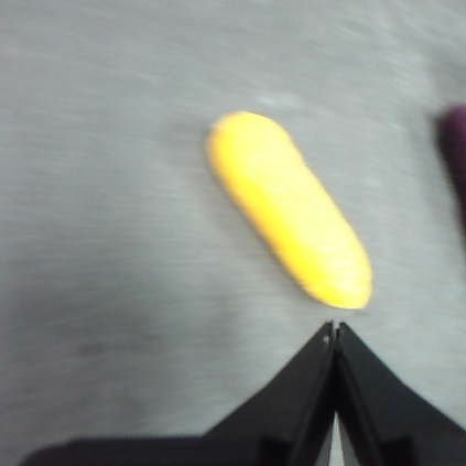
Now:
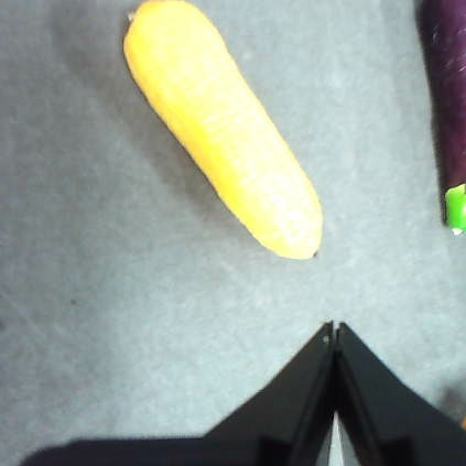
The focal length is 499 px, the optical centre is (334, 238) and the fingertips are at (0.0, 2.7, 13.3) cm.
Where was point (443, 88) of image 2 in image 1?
[462, 184]
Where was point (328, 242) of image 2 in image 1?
[375, 305]
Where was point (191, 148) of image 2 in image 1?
[257, 220]
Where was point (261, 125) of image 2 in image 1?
[318, 196]
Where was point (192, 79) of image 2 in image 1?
[263, 164]
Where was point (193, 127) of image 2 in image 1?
[260, 202]
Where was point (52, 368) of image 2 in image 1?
[122, 394]
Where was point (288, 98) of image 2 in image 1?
[336, 193]
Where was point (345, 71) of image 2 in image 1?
[381, 176]
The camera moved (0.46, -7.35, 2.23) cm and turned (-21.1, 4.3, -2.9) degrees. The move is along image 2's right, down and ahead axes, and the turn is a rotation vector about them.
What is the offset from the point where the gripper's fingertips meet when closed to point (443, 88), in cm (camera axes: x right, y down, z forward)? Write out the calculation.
In image 1: (462, 184)
Lens distortion: small
With the camera's turn undone = (462, 184) rotated by (21.1, -4.3, 2.9) degrees = (442, -10)
Shift in y = -10 - 88 = -98 px
Pixels from centre = -10 - 238 = -248 px
Depth = (focal length * move down - pixels from centre * move ahead) / shift = (499 * (-7.35) - (-248) * 2.23) / (-98) = (-3667.65 - (-553.04)) / (-98) = -3114.61 / (-98) = 31.8 cm
Right of the camera = (x - centre x) * depth / focal length = (443 - 334) * 31.8 / 499 = 6.9 cm
Down from the camera = (y - centre y) * depth / focal length = (88 - 238) * 31.8 / 499 = -9.6 cm
Offset = (right, down, depth) - fingertips = (6.9, -9.6, 31.8) - (0.0, 2.7, 13.3) = (6.9, -12.3, 18.5) cm
Between the fingers? no
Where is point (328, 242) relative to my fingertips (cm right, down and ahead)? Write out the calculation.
In image 1: (375, 305)
Lens distortion: small
With the camera's turn undone = (375, 305) rotated by (21.1, -4.3, 2.9) degrees = (339, 120)
Shift in y = 120 - 242 = -122 px
Pixels from centre = 120 - 238 = -118 px
Depth = (focal length * move down - pixels from centre * move ahead) / shift = (499 * (-7.35) - (-118) * 2.23) / (-122) = (-3667.65 - (-263.14)) / (-122) = -3404.51 / (-122) = 27.9 cm
Right of the camera = (x - centre x) * depth / focal length = (328 - 334) * 27.9 / 499 = -0.3 cm
Down from the camera = (y - centre y) * depth / focal length = (242 - 238) * 27.9 / 499 = 0.2 cm
Offset = (right, down, depth) - fingertips = (-0.3, 0.2, 27.9) - (0.0, 2.7, 13.3) = (-0.3, -2.5, 14.6) cm
Between the fingers? no
